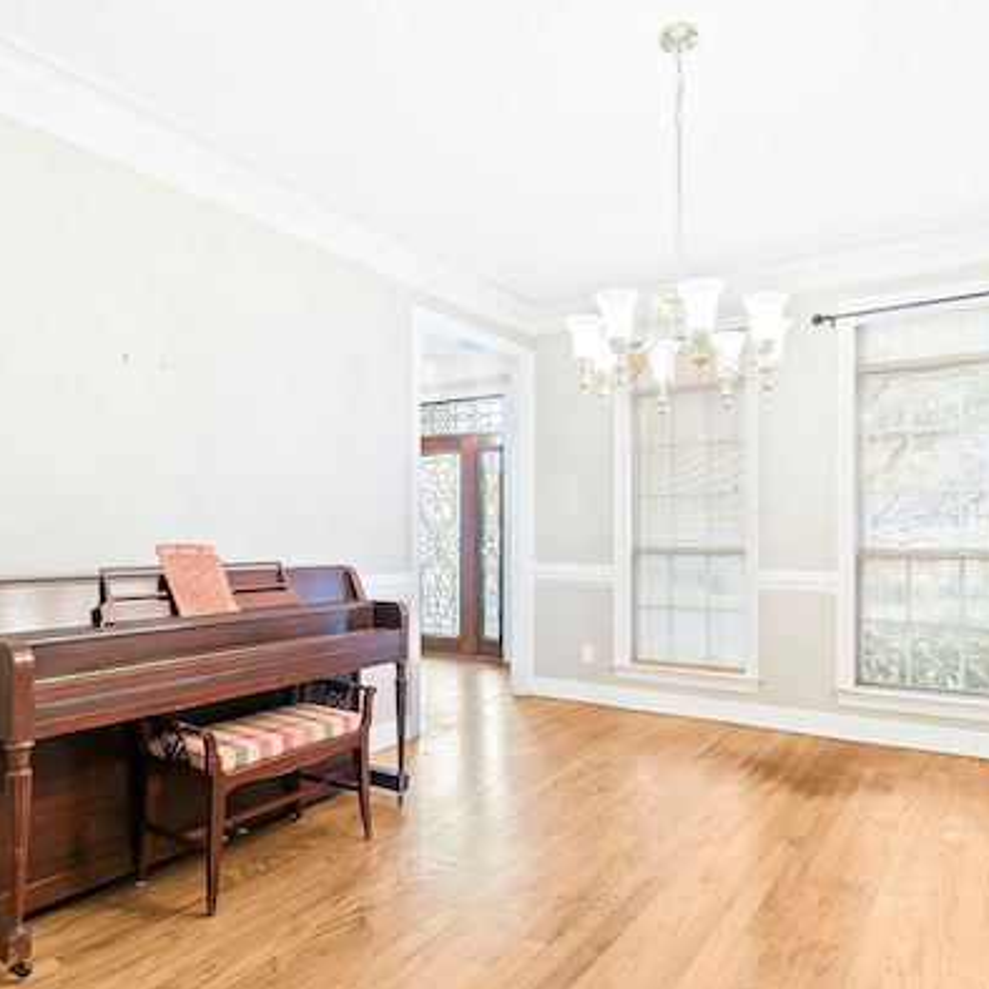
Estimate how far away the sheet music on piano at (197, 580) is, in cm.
262.1
